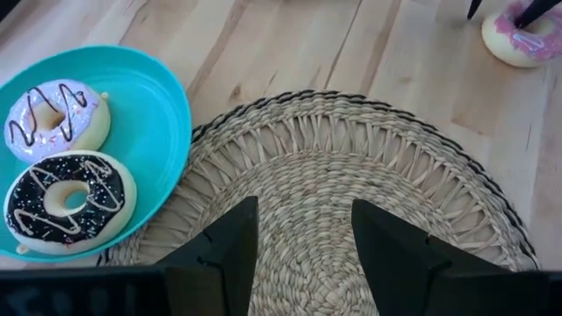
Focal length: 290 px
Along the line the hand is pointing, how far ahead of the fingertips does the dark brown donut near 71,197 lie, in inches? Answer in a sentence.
In the gripper's forward direction, the gap from the tips to the dark brown donut near 71,197 measures 4.5 in.

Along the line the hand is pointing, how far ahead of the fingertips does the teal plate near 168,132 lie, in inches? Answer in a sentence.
In the gripper's forward direction, the gap from the tips to the teal plate near 168,132 measures 6.6 in.

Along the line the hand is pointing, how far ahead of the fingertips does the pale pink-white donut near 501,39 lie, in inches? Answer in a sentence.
In the gripper's forward direction, the gap from the tips to the pale pink-white donut near 501,39 measures 9.0 in.

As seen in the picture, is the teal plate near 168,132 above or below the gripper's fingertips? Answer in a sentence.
In the picture, the teal plate near 168,132 is above the gripper's fingertips.

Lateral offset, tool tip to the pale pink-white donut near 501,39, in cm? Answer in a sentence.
Compared with the fingertips, the pale pink-white donut near 501,39 sits off to the side by 22.1 cm to the right.

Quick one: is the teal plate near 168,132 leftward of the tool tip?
Yes

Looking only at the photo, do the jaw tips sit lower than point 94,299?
No.

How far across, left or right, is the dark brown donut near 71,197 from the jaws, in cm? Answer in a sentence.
The off-center distance of the dark brown donut near 71,197 from the gripper centerline is 18.8 cm to the left.

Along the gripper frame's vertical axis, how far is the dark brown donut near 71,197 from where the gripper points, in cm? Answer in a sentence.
The gripper's vertical error to the dark brown donut near 71,197, expressed in its own frame, is 5.4 cm down.

